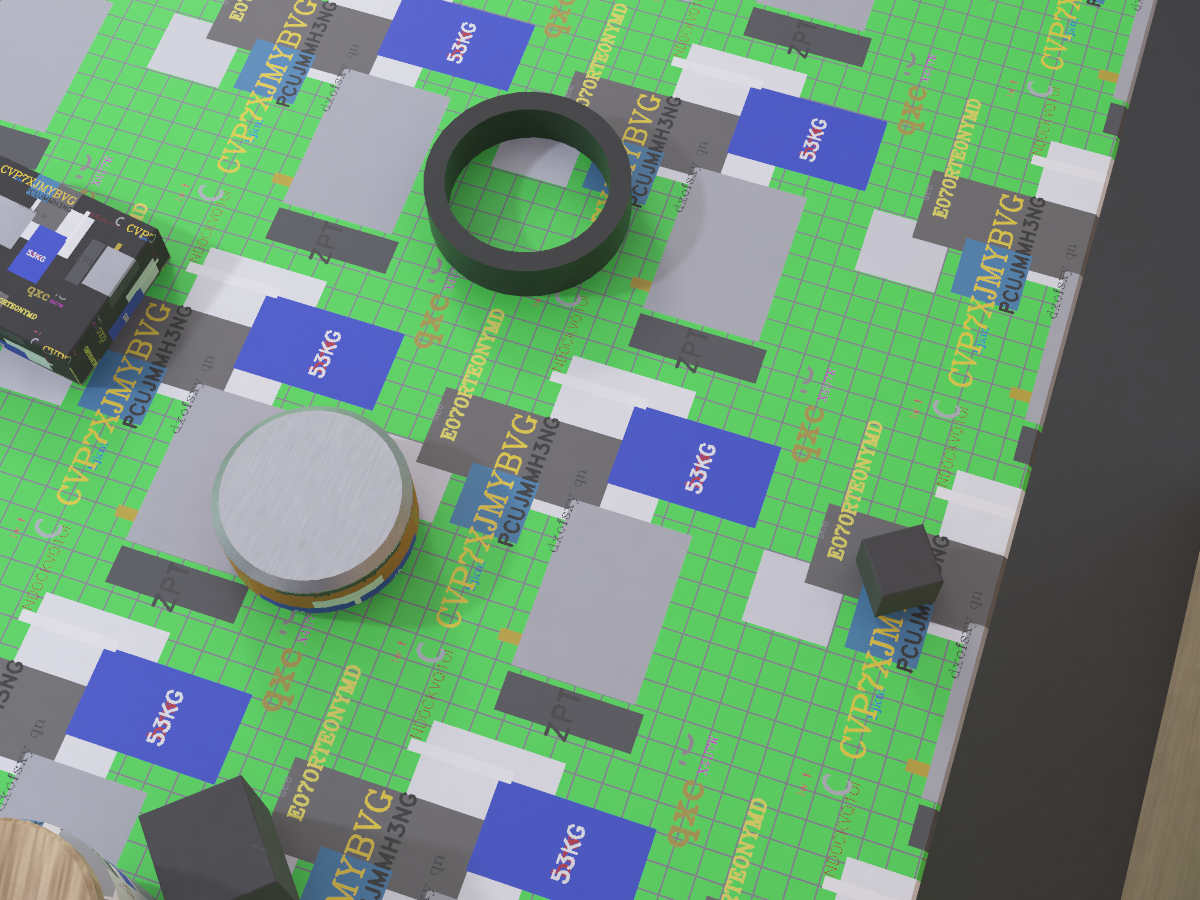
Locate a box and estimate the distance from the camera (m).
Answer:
[68,271], 0.840 m

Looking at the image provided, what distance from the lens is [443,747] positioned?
0.780 metres

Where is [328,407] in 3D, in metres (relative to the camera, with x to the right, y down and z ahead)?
(-0.117, -0.018, 0.807)

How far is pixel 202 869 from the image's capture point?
0.700m

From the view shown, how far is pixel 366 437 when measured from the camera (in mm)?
798

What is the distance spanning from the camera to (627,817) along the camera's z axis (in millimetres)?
768

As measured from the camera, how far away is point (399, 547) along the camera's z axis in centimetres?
78.9

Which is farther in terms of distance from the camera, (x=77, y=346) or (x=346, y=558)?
(x=77, y=346)

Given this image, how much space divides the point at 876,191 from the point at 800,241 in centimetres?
4.5

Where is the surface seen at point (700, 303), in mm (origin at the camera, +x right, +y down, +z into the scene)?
(46, -67, 861)

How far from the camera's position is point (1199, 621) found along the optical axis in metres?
1.542

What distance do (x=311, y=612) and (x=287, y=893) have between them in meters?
0.128

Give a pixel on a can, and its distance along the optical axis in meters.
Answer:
[315,509], 0.785 meters

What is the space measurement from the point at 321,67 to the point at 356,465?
0.755ft

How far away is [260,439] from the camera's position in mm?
798

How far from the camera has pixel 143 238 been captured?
0.846 metres

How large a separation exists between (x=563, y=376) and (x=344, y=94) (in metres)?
0.186

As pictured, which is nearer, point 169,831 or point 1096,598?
point 169,831

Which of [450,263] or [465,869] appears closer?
[465,869]
